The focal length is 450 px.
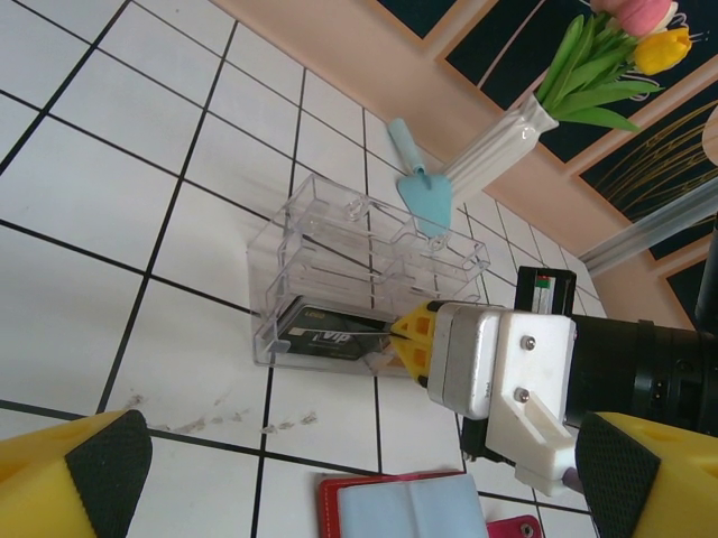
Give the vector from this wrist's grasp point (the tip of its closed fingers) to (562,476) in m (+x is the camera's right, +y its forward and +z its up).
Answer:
(0.067, 0.052, -0.034)

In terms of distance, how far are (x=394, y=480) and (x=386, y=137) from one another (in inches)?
18.32

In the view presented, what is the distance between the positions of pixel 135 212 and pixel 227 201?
8.1 centimetres

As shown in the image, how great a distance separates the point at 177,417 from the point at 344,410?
128 mm

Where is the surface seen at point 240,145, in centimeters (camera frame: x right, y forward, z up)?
(-11.2, 42.7, 12.2)

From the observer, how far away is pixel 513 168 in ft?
2.553

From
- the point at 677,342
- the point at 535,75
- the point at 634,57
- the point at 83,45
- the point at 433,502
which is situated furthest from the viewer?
the point at 535,75

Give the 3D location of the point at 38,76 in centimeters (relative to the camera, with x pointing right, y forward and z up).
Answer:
(-23.4, 32.3, 14.3)

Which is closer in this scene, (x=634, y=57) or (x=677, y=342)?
(x=677, y=342)

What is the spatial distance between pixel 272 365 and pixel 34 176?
19.9 cm

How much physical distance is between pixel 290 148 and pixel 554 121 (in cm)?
31.0

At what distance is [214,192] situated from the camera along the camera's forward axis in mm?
375

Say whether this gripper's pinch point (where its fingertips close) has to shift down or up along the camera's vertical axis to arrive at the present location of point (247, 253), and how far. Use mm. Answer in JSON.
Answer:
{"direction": "up", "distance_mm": 49}

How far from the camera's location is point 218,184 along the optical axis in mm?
382

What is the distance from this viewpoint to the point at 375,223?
1.651 feet

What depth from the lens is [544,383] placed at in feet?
0.566

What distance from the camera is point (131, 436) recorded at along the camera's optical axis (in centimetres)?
8.7

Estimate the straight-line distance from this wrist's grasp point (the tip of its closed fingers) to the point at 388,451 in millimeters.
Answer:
279

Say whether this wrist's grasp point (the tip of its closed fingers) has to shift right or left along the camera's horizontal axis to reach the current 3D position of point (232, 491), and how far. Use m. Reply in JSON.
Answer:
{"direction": "left", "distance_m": 0.075}

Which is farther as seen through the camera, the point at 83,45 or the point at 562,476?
the point at 83,45

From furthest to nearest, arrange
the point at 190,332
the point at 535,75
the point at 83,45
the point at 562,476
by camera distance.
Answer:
the point at 535,75
the point at 83,45
the point at 190,332
the point at 562,476

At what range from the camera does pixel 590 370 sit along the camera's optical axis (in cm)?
20.6

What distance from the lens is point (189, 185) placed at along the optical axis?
361mm

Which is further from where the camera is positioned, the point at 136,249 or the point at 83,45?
the point at 83,45

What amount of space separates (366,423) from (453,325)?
20.5 centimetres

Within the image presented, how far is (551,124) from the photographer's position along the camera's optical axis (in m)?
0.523

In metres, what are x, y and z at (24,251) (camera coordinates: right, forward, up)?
(-0.194, 0.256, 0.012)
